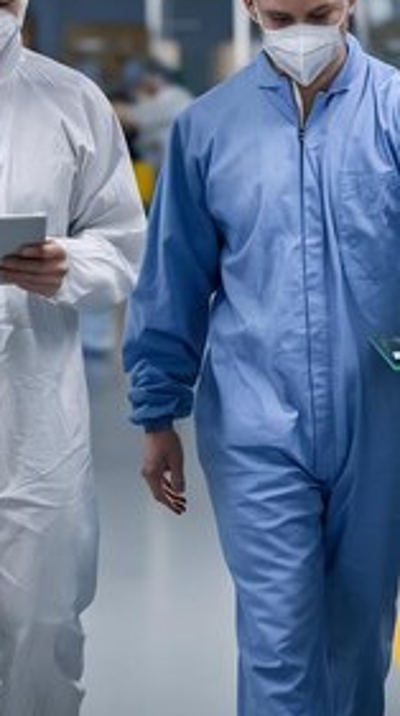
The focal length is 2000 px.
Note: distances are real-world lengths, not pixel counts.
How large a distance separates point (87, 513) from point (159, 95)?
9564 millimetres

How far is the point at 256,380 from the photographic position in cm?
298

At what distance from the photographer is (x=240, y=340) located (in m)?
3.00

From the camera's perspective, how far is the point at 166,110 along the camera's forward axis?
40.2 ft

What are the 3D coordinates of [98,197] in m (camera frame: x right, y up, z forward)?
(-0.16, 0.25, 3.16)

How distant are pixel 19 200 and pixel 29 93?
174 mm

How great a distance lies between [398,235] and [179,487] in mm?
565

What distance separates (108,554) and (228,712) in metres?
1.46

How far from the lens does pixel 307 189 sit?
297cm

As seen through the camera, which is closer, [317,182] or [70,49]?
[317,182]

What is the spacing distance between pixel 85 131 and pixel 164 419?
0.47 m

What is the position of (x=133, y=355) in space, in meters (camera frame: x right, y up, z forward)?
(-0.10, 0.00, 3.17)

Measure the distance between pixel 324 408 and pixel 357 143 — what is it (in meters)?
0.40

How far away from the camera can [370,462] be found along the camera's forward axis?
2.97m

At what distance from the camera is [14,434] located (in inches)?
117

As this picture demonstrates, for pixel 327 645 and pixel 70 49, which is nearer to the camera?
pixel 327 645

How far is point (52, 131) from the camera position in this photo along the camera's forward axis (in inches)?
121

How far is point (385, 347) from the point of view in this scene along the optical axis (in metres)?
2.86

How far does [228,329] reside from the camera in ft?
9.95

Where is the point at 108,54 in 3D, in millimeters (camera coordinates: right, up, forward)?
(-807, 2672, 17521)
